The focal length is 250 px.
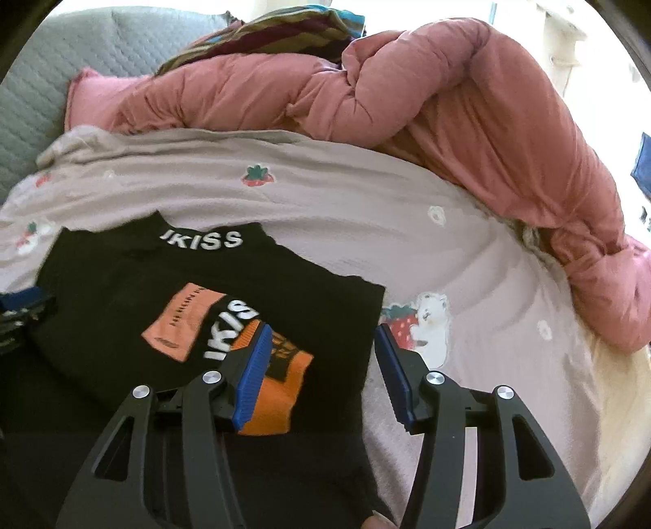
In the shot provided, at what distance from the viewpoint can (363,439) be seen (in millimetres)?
138

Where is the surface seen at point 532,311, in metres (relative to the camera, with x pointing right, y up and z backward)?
(0.293, -0.061, -0.255)

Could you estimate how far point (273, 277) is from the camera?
8.90 inches

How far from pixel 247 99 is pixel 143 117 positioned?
0.783 feet

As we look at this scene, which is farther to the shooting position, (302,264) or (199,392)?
(302,264)

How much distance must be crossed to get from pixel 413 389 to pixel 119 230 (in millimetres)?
331

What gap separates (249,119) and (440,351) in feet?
1.576

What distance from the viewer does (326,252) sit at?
0.269 meters

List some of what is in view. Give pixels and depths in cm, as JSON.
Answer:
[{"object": "pink quilt", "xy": [468, 123], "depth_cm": 34.6}]

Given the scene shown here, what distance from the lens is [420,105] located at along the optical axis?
35.4cm

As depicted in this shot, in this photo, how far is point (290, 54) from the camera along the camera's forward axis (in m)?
0.387

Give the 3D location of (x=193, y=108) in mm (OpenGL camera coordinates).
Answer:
(-256, 313, -367)

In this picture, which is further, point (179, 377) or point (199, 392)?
point (179, 377)

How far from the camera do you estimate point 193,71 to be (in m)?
0.339

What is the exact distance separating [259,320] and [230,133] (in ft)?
1.259

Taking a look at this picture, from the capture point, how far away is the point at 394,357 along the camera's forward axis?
0.090 meters

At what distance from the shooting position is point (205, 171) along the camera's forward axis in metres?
0.343
